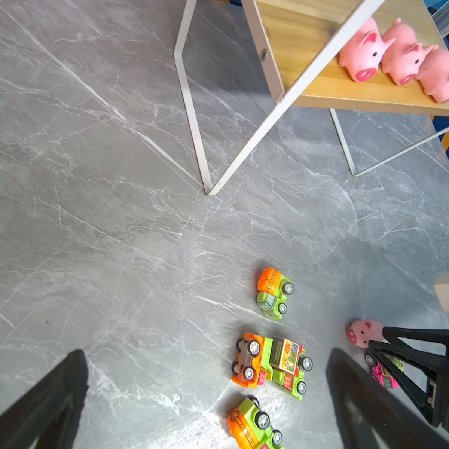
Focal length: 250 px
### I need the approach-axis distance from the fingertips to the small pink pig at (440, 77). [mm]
207

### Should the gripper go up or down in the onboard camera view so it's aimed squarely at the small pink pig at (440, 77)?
up

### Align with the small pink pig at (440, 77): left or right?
right

